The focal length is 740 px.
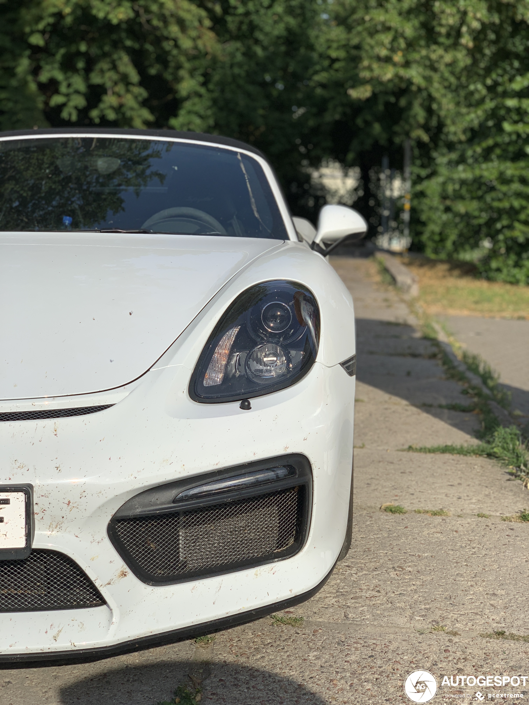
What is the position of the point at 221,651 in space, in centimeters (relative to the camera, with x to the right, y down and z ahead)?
(-11, 76, 189)

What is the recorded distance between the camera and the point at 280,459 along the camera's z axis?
1.71 m

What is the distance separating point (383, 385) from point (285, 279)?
9.17 feet

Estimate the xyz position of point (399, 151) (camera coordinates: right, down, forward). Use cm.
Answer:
(375, -560, 2053)

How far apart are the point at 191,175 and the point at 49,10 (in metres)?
11.1

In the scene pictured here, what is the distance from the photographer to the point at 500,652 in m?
1.87

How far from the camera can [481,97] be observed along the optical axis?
36.0 ft

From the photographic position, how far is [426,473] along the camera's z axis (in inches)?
125

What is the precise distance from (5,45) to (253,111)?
22.5 ft

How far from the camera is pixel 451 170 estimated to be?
42.9 ft

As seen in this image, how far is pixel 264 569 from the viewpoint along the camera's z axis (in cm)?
172

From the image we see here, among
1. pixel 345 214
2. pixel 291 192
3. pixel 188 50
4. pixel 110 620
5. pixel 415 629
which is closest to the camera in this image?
pixel 110 620

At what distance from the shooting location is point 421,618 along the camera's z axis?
79.7 inches

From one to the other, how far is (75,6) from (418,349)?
10.1m

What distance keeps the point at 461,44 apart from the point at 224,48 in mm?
9962

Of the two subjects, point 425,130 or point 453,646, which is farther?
point 425,130

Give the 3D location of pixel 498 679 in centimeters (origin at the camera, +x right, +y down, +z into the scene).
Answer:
(56, 77, 175)

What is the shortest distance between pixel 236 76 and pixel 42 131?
16.8 m

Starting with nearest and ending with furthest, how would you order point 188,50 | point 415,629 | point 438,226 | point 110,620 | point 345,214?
point 110,620 < point 415,629 < point 345,214 < point 188,50 < point 438,226

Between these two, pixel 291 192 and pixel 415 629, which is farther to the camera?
pixel 291 192

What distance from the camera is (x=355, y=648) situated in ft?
6.20

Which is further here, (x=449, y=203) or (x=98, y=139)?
(x=449, y=203)

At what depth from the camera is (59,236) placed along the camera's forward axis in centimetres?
244
